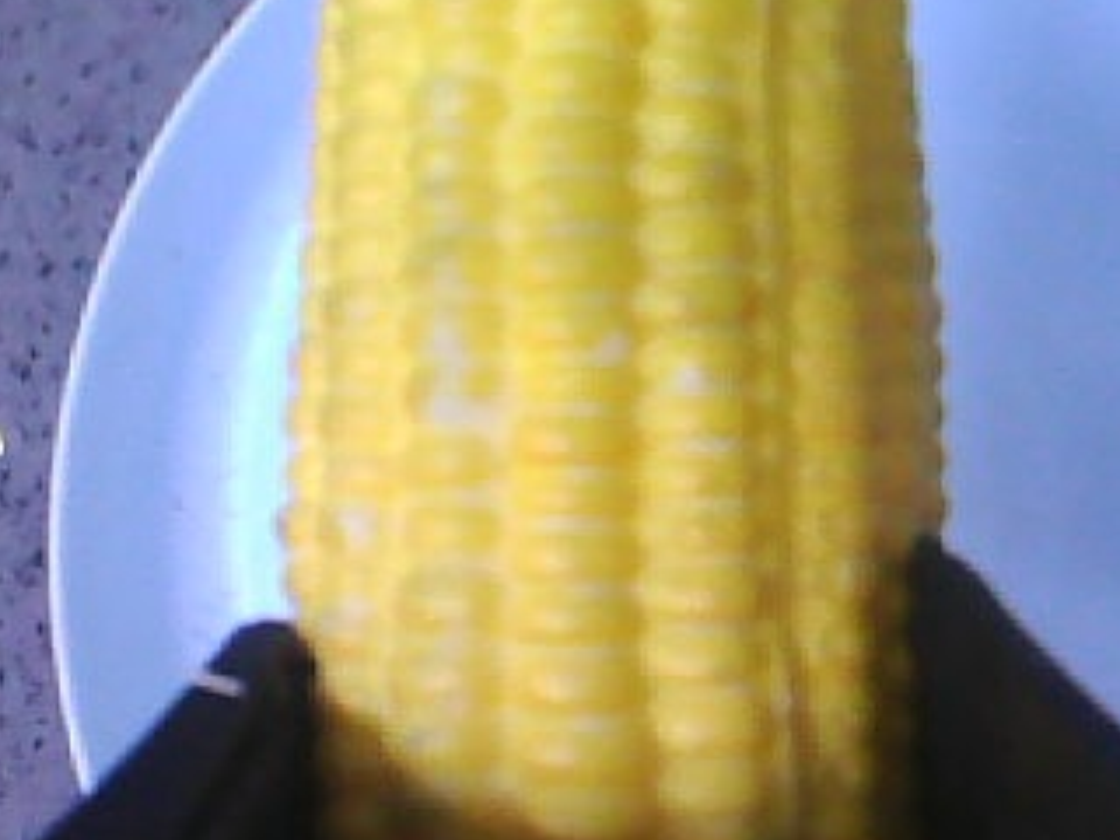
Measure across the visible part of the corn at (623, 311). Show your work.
Physical span ≈ 4.3 cm
Edges: (304, 313), (934, 310)
Span in the image = √((934 - 304)² + (313 - 310)²) = 630 px
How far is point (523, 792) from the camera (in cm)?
9.5
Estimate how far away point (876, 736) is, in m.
0.105
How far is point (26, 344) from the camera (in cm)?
24.9
